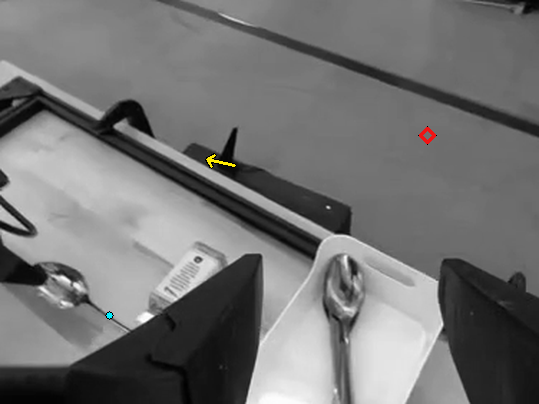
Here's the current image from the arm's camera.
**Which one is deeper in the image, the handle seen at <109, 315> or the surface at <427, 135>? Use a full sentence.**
Of the surface at <427, 135> and the handle seen at <109, 315>, the more remote from the camera is the surface at <427, 135>.

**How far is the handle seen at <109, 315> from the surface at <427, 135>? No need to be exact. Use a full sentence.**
The real-world distance between the handle seen at <109, 315> and the surface at <427, 135> is approximately 1.6 metres.

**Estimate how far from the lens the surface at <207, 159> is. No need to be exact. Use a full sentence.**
The range from the camera to the surface at <207, 159> is 1.1 metres.

